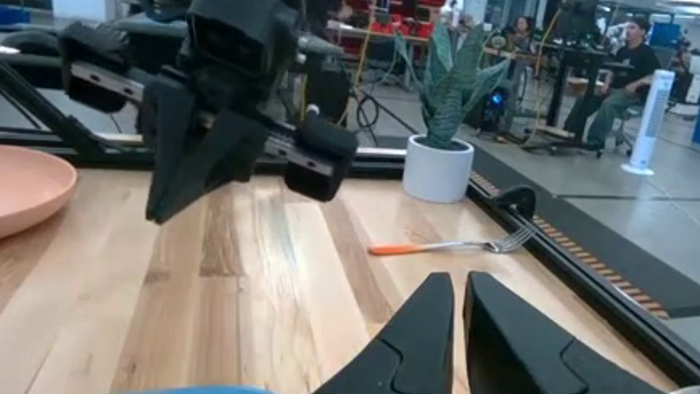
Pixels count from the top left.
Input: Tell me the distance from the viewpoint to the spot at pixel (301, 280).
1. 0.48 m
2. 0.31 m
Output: 1
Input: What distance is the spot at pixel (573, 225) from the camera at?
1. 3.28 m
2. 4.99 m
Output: 1
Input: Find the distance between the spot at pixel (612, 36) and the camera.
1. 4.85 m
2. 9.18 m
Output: 1
